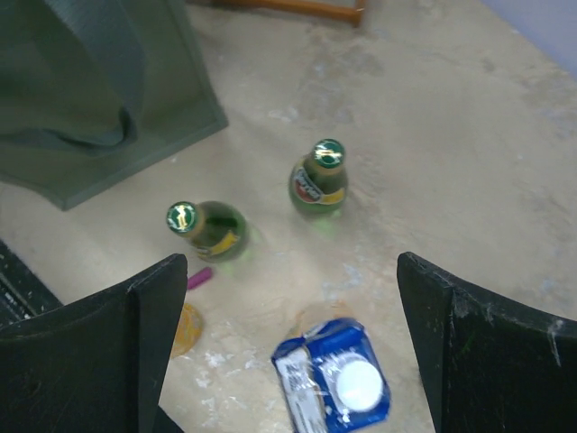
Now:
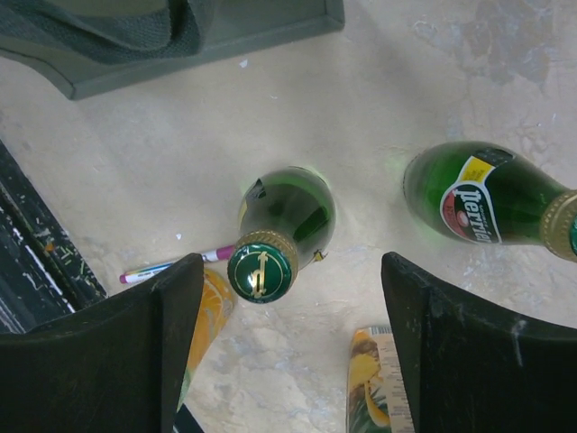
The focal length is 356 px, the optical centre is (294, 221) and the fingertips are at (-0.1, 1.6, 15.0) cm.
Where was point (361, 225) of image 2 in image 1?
[275, 238]
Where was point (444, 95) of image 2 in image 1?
[300, 144]
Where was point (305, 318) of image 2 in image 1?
[257, 319]
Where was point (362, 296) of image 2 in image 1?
[293, 288]
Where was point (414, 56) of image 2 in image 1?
[275, 129]
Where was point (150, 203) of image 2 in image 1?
[128, 265]
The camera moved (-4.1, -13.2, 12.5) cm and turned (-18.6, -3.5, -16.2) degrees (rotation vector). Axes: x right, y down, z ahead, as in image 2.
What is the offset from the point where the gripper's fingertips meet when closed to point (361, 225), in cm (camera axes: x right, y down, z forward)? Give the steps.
Match in image 1: (275, 238)
Lens distortion: small
Corrected for the turn = (275, 238) rotated by (18.6, 3.5, 16.2) degrees = (309, 118)
Disparity in y = 118 - 225 = -107 px
Pixels from centre = 118 - 221 = -103 px
Depth = (focal length × move down - pixels from centre × move ahead) / disparity = (356 × (-13.2) - (-103) × 12.5) / (-107) = (-4699.2 - (-1287.5)) / (-107) = -3411.7 / (-107) = 31.9 cm
Right of the camera = (x - centre x) × depth / focal length = (361 - 294) × 31.9 / 356 = 6.0 cm
Down from the camera = (y - centre y) × depth / focal length = (225 - 221) × 31.9 / 356 = 0.4 cm
Offset = (right, down, depth) - fingertips = (6.0, 0.4, 31.9) - (-0.1, 1.6, 15.0) = (6.1, -1.2, 16.9) cm
Between the fingers? no
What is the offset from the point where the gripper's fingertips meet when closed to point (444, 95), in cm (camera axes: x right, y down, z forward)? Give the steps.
Match in image 1: (300, 144)
Lens distortion: small
Corrected for the turn = (300, 144) rotated by (18.6, 3.5, 16.2) degrees = (366, 19)
Disparity in x = 366 - 444 = -78 px
Pixels from centre = 366 - 294 = 72 px
Depth = (focal length × move right - pixels from centre × move ahead) / disparity = (356 × (-4.1) - 72 × 12.5) / (-78) = (-1459.6 - 900) / (-78) = -2359.6 / (-78) = 30.3 cm
Right of the camera ≈ 13.0 cm
Down from the camera ≈ -10.9 cm
Offset = (right, down, depth) - fingertips = (13.0, -10.9, 30.3) - (-0.1, 1.6, 15.0) = (13.1, -12.5, 15.3) cm
Between the fingers? no
